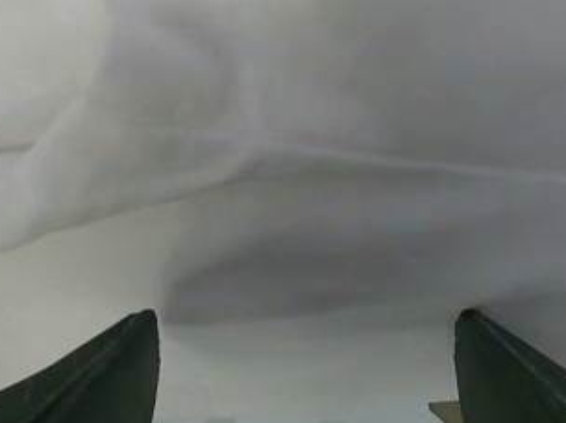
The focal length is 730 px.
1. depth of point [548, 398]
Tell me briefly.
The distance between the lens and point [548, 398] is 94 mm.
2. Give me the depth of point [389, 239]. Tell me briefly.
Measured from the camera, point [389, 239] is 142 mm away.
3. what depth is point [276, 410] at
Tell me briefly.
The range from the camera to point [276, 410] is 176 mm.
